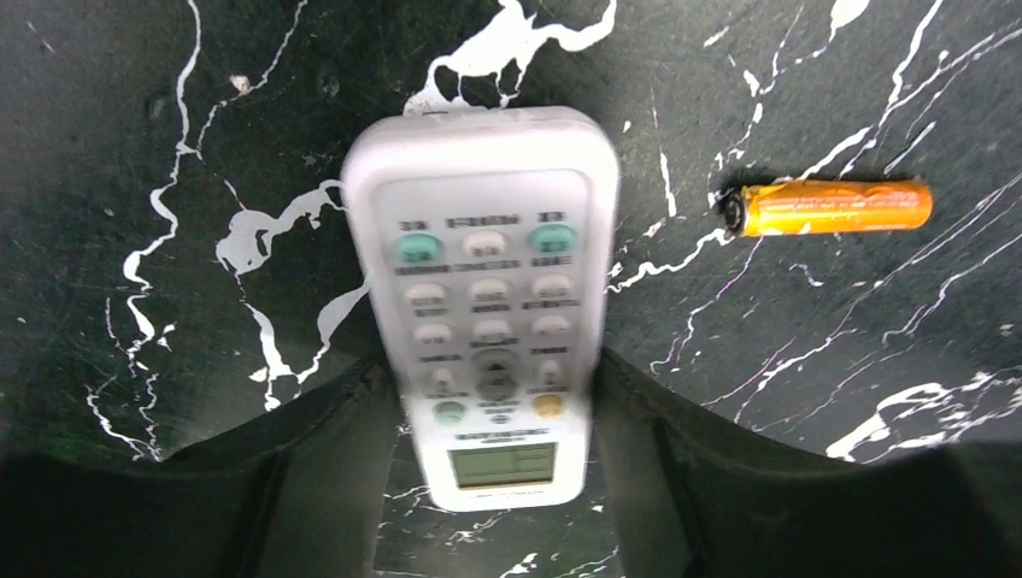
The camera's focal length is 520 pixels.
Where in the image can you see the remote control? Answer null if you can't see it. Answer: (482, 241)
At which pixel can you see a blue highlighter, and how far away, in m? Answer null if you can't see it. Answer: null
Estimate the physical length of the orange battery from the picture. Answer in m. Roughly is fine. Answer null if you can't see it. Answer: 0.05 m
